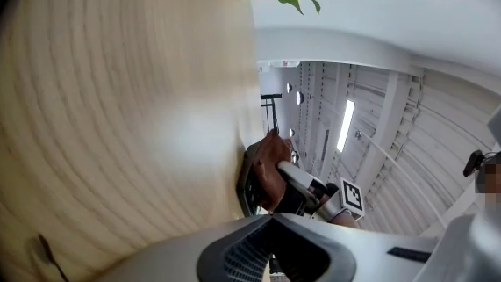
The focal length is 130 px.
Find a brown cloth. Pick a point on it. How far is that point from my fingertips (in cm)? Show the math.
Where the fingertips would meet: at (278, 207), depth ≈ 11.0 cm
Brown cloth: at (275, 149), depth ≈ 27.0 cm
Ahead = object depth − fingertip depth = 27.0 − 11.0 = 16.0 cm
Right of the fingertips ≈ 0.4 cm
Down from the fingertips ≈ -4.8 cm
Distance = √(ahead² + right² + down²) = √(16.0² + 0.4² + (-4.8)²) = 16.7 cm
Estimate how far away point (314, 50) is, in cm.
100.6
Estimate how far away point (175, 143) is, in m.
0.07
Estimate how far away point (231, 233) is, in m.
0.08
